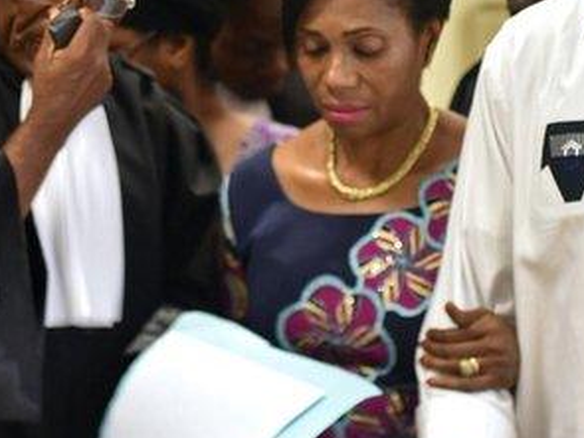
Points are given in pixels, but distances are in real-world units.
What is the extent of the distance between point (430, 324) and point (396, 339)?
0.12 metres

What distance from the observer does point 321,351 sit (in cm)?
231

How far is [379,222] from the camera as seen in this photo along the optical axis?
235 cm

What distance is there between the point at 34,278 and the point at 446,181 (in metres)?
0.56

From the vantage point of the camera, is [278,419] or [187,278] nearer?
[278,419]

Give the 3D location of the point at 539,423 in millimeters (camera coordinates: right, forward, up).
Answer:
(297, 2157, -245)

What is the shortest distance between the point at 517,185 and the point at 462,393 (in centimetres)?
26

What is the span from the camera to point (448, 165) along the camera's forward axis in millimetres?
2416

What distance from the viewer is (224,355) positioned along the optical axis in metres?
2.17

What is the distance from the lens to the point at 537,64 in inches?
85.4

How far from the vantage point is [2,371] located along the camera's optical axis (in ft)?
7.04

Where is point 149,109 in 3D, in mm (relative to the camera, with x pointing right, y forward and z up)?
(-198, 2490, 151)

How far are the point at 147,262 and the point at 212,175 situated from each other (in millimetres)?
184

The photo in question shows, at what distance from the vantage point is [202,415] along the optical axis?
2.11m

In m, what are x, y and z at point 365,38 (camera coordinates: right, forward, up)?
(0.10, 2.38, 0.24)

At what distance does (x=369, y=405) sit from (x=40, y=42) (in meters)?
0.62

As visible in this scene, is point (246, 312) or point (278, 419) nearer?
point (278, 419)

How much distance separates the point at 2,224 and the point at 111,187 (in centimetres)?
23

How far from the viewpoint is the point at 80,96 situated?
7.11 ft

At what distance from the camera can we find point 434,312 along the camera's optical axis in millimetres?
2186

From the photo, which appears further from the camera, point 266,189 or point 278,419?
point 266,189
